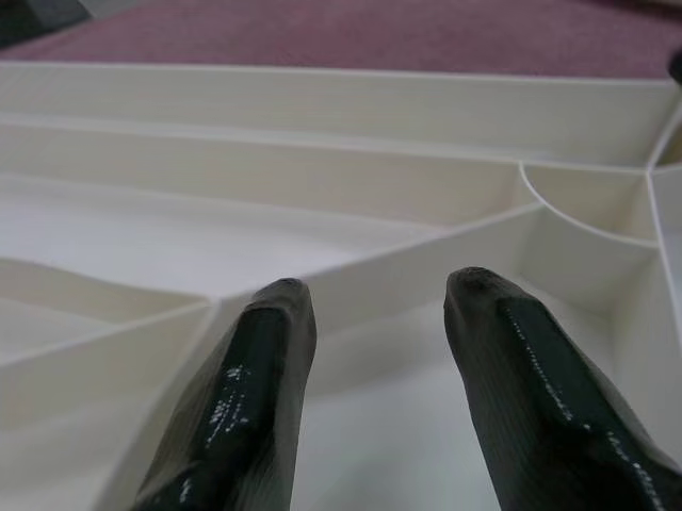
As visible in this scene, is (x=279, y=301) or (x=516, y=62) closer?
(x=279, y=301)

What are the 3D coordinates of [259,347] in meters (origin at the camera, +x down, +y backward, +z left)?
(0.014, -0.066, 0.013)

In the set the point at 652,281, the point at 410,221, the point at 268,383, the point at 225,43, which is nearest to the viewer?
the point at 268,383

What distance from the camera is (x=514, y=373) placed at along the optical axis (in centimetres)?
6.4

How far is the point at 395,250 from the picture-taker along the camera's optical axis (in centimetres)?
12.8

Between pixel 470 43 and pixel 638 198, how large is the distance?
8.18 inches

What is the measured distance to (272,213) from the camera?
0.198 metres

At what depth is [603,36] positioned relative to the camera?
0.280m

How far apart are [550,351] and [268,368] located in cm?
4.1

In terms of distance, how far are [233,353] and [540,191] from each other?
12.9 centimetres

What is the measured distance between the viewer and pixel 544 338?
0.065m

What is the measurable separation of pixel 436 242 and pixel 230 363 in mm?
87

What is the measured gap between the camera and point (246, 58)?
1.156 ft

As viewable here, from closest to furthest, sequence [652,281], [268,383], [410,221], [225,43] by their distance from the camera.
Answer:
[268,383] → [652,281] → [410,221] → [225,43]

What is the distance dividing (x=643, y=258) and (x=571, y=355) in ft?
0.279

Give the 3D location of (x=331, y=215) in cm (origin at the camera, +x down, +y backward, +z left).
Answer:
(-1.7, -19.0, 0.6)

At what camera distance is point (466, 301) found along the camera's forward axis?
0.277 ft

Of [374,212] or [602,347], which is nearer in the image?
[602,347]

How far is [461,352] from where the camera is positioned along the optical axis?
0.291 feet

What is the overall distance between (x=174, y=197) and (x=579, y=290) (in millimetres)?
184

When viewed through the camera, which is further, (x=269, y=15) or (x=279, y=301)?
(x=269, y=15)

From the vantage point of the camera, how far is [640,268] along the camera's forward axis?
0.423 ft

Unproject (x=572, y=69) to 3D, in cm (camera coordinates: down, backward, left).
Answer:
(-11.1, -25.9, -13.6)
